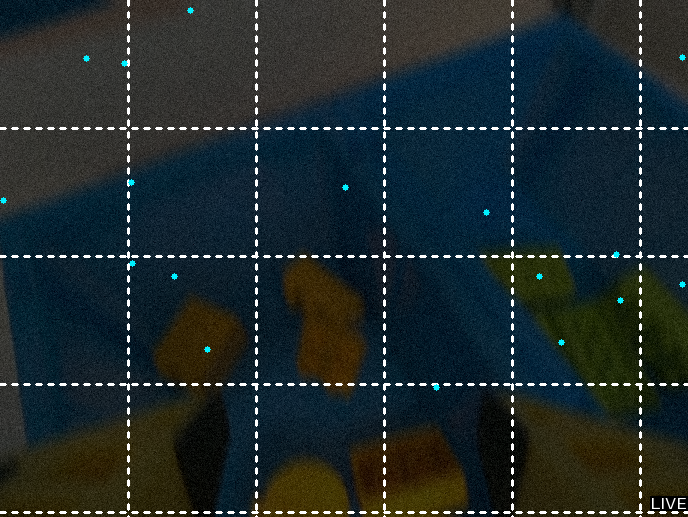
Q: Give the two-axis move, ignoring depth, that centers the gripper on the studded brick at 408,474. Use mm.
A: right 28 mm, down 102 mm
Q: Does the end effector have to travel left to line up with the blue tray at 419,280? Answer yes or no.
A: no
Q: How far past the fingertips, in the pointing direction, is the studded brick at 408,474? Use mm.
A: roughly 63 mm
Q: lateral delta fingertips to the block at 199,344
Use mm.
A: left 79 mm
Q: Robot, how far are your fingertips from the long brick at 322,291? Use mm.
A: roughly 146 mm
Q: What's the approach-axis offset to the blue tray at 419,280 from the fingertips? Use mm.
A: roughly 80 mm
